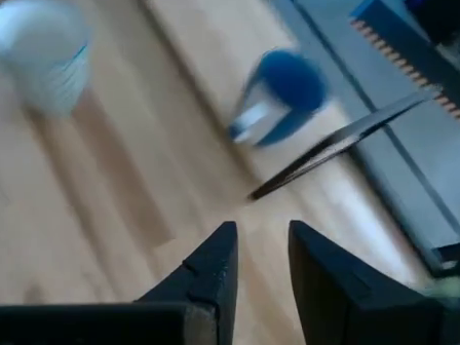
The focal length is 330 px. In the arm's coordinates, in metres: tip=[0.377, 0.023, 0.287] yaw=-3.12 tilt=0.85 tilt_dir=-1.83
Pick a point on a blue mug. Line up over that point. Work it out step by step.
Blue mug: pixel (285, 91)
Spot straight below the gripper: (161, 304)
Error right in the image ≈ 0.101 m
Error up in the image ≈ 0.216 m
Image right, in the arm's axes = (cos(yaw), sin(yaw)) = (cos(-3.12), sin(-3.12)) = (-1.000, -0.022)
Image up, in the arm's axes = (-sin(yaw), cos(yaw)) = (0.022, -1.000)
Move = error right × image right + error up × image up = 0.101 × (-1.000, -0.022) + 0.216 × (0.022, -1.000) = (-0.096, -0.218) m
Goal = tip + move = (0.377, 0.023) + (-0.096, -0.218) = (0.281, -0.195) m
Distance to move = √((-0.096)² + (-0.218)²) = 0.238 m
Lined up before moving (within 0.02 m)? 0.238 ≥ 0.02, so no
